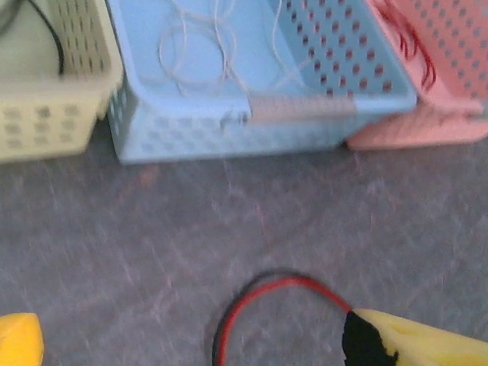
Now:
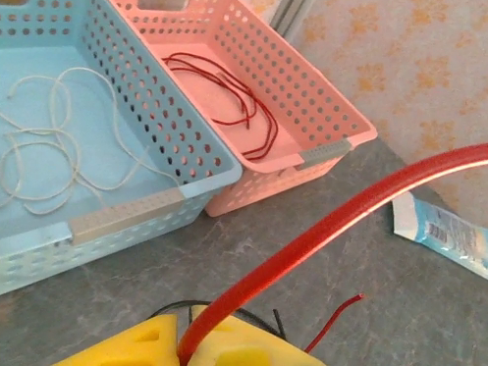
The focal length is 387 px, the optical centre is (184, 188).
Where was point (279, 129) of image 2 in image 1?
[436, 78]
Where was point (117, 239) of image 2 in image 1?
[265, 139]
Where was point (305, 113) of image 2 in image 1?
[476, 65]
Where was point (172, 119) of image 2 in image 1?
[342, 32]
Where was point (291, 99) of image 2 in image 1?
[463, 45]
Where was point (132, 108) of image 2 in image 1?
[293, 16]
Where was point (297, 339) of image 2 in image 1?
[411, 291]
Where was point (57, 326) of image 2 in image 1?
[193, 204]
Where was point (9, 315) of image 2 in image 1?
[153, 181]
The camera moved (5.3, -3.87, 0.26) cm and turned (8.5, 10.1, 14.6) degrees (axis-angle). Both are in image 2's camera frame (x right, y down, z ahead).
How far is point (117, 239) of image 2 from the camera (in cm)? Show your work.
Match in image 1: (265, 139)
Lens distortion: small
Without the rotation = (265, 139) rotated by (-8.5, -10.1, -14.6) degrees = (188, 187)
Parallax in x = 188 - 117 = 71 px
Pixels from centre = 188 - 184 = 4 px
Depth = (focal length * move right - pixels from centre * move ahead) / parallax = (387 * 5.3 - 4 * 0.26) / 71 = (2051.1 - 1.04) / 71 = 2050.06 / 71 = 28.9 cm
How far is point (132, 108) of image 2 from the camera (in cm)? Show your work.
Match in image 1: (293, 16)
Lens distortion: small
Without the rotation = (293, 16) rotated by (-8.5, -10.1, -14.6) degrees = (183, 72)
Parallax in x = 183 - 132 = 51 px
Pixels from centre = 183 - 184 = -1 px
Depth = (focal length * move right - pixels from centre * move ahead) / parallax = (387 * 5.3 - (-1) * 0.26) / 51 = (2051.1 - (-0.26)) / 51 = 2051.36 / 51 = 40.2 cm
